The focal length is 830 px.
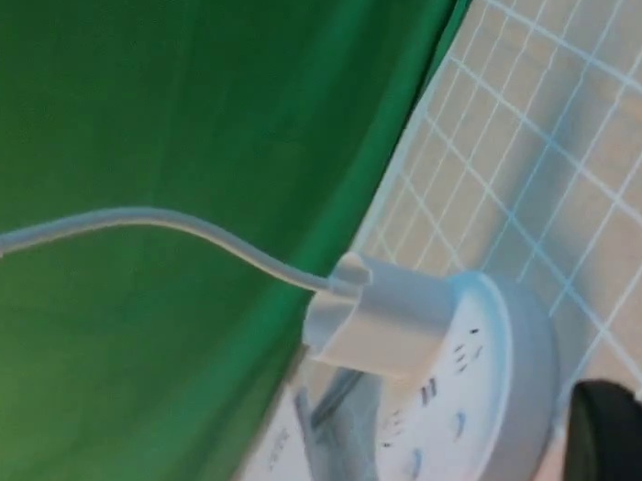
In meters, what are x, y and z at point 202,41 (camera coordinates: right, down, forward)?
(-0.087, -0.147, 0.612)

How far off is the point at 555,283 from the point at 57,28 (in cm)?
39.3

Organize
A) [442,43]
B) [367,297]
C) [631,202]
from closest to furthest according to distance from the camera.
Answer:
[631,202], [367,297], [442,43]

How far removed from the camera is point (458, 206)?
53.4 centimetres

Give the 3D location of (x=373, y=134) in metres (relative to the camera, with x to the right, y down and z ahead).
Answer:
(0.042, -0.085, 0.658)

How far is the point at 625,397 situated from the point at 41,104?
57.5cm

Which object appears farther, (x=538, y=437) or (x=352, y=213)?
(x=352, y=213)

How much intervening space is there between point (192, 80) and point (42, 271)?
0.20m

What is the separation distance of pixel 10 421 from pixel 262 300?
243 millimetres

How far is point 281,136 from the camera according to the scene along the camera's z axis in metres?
0.65

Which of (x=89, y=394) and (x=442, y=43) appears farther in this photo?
(x=89, y=394)

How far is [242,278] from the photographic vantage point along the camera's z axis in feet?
2.34

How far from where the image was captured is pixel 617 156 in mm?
393

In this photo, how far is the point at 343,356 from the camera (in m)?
0.45

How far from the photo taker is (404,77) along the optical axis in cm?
63.9

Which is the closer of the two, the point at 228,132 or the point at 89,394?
the point at 228,132

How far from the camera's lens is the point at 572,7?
465 millimetres

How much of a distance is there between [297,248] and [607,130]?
1.116ft

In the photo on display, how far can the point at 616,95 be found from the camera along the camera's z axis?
405 millimetres

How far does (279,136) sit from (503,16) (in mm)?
199

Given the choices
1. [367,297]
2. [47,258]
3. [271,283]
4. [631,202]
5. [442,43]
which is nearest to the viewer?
[631,202]

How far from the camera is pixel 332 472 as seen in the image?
591 mm

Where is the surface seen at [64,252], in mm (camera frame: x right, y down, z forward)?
(-204, 9, 675)
